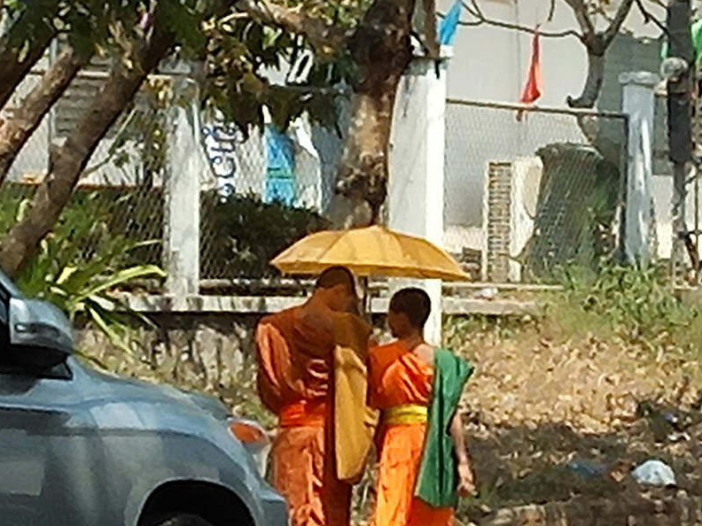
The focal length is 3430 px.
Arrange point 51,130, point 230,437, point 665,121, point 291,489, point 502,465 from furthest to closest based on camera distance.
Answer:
1. point 665,121
2. point 51,130
3. point 502,465
4. point 291,489
5. point 230,437

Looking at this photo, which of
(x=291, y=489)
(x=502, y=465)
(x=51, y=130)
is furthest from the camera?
(x=51, y=130)

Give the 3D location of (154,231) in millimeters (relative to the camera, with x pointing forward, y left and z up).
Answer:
(22970, 1315, 211)

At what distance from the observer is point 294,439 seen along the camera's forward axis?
54.8ft

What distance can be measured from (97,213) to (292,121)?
2.42 m

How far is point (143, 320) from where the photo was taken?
73.5 ft

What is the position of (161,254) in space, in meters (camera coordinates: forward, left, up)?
(22.94, 1.27, 0.06)

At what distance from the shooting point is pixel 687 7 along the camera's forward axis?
2993cm

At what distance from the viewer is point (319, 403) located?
55.2 ft

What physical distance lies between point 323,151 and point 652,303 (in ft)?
12.2

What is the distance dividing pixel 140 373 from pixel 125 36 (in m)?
7.96

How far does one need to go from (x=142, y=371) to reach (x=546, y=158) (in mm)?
6165

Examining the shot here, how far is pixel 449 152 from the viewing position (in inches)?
1000

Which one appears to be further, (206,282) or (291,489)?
(206,282)

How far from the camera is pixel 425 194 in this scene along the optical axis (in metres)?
24.4

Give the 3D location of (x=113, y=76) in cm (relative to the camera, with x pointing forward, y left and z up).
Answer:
(1701, 118, 93)

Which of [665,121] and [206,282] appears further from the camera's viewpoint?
[665,121]

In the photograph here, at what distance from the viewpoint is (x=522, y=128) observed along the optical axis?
26666mm

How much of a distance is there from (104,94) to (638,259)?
1186 centimetres

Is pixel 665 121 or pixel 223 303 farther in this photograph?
pixel 665 121

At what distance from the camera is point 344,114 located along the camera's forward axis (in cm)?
2351

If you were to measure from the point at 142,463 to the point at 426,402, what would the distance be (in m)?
4.77

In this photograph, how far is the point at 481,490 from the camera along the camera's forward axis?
2067 cm
